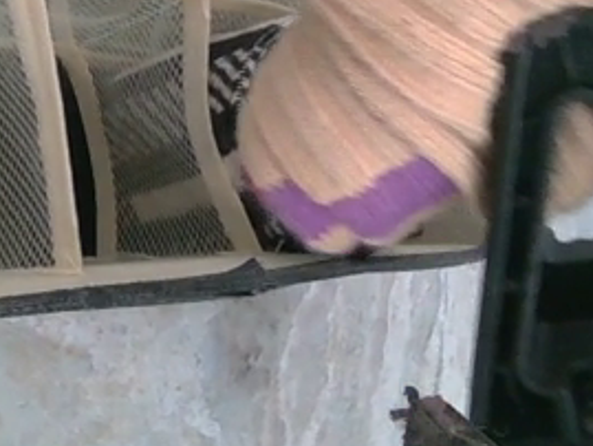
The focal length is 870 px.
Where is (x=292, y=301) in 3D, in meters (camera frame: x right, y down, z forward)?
(-0.003, 0.034, 0.387)

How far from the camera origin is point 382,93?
150mm

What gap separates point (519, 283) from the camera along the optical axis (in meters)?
0.157

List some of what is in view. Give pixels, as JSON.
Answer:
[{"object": "striped sock", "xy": [239, 76]}]

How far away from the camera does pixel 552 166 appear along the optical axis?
149mm

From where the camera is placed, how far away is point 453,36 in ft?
0.463

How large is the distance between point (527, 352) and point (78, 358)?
175mm

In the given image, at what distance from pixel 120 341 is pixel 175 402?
3.5cm

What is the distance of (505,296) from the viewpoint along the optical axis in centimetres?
15.8

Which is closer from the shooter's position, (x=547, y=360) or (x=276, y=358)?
(x=547, y=360)

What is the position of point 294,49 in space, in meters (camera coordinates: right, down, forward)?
(-0.001, -0.032, 0.161)

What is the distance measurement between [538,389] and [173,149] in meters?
0.135

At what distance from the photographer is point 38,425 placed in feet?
0.900

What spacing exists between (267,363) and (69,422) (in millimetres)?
105

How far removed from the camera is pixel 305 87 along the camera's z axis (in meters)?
0.159

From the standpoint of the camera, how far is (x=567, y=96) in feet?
0.467

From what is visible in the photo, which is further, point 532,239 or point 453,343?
point 453,343

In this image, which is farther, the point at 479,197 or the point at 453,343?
the point at 453,343
